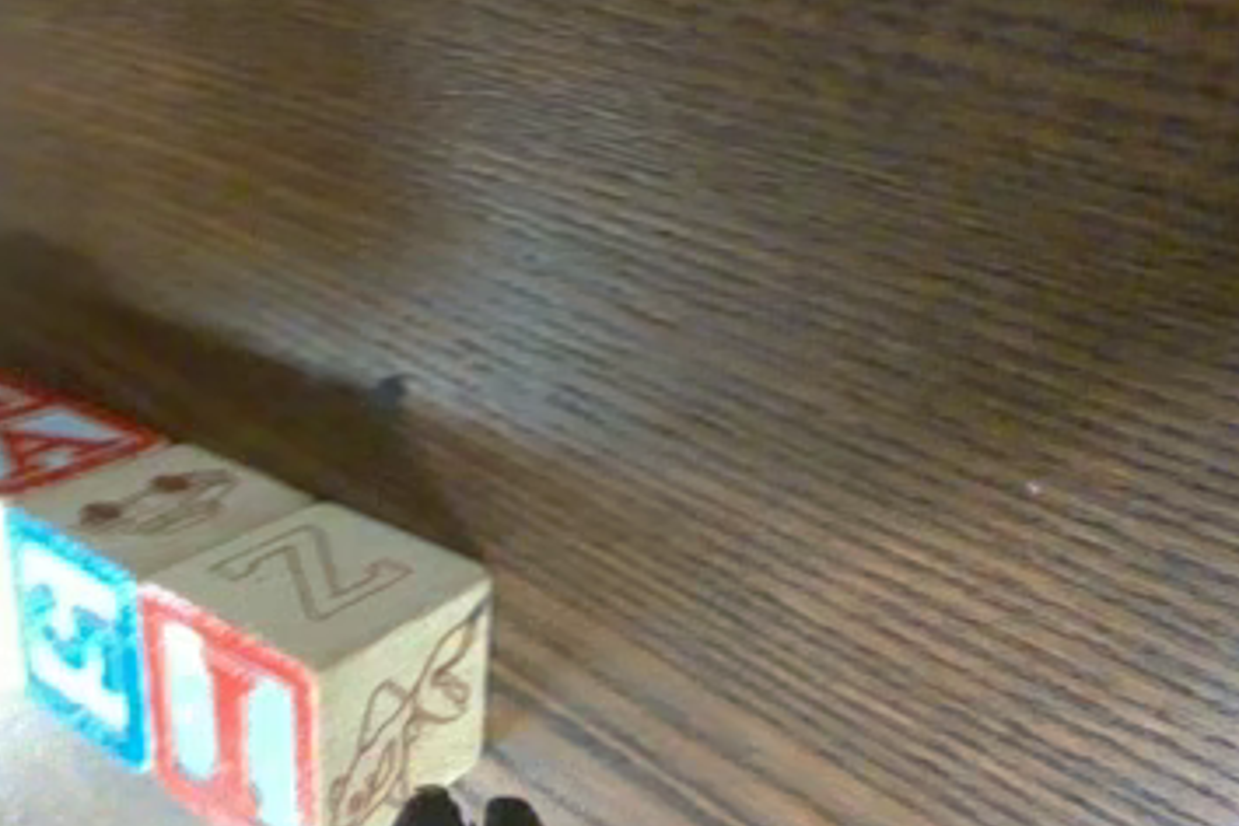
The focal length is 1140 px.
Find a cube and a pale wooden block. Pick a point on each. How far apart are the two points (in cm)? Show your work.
Cube: at (148, 509), depth ~ 15.0 cm
Pale wooden block: at (320, 617), depth ~ 12.6 cm
Difference in the image plane ~ 2.8 cm
Depth difference = 15.0 - 12.6 = 2.4 cm
Straight-line distance = sqrt(difference in the image plane**2 + depth difference**2) = sqrt(2.8**2 + 2.4**2) = 3.7 cm
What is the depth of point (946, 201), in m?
0.093
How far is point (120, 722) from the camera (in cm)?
14.4
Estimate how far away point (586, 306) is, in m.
0.119
